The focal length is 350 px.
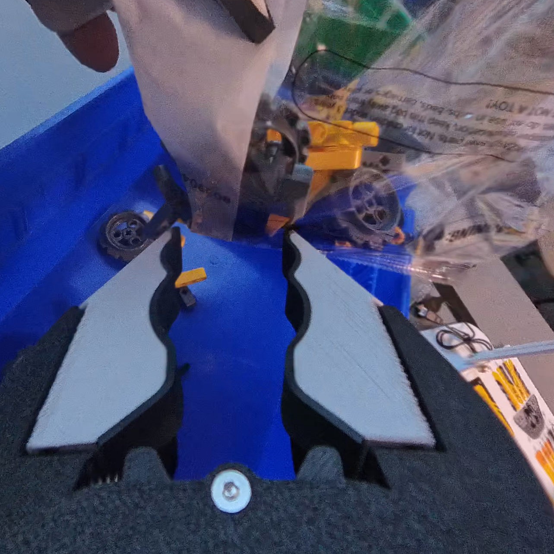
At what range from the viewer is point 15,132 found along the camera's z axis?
0.806 ft

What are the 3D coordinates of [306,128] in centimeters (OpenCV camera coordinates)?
(0.8, -4.5, 10.6)

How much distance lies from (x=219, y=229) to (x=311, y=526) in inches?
4.30

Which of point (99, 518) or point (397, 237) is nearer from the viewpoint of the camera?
point (99, 518)

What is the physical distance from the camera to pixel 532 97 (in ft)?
0.33

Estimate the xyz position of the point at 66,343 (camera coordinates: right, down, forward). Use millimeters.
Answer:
(-50, 16, 76)

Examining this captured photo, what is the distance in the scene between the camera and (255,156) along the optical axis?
111 mm

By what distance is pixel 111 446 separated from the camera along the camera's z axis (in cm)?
6.0

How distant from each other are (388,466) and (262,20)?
10.1 cm

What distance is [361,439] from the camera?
0.07 metres

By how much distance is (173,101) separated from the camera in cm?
10.0

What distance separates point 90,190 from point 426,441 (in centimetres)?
24.2

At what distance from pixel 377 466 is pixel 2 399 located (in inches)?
2.81

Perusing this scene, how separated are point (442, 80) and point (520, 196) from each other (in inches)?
2.01

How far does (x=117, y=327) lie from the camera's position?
82 mm

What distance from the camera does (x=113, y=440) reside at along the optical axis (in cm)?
6.0

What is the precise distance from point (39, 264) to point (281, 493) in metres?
0.22

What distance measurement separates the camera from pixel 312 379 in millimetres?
76

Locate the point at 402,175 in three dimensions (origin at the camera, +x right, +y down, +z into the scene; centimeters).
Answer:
(3.9, -3.3, 11.6)
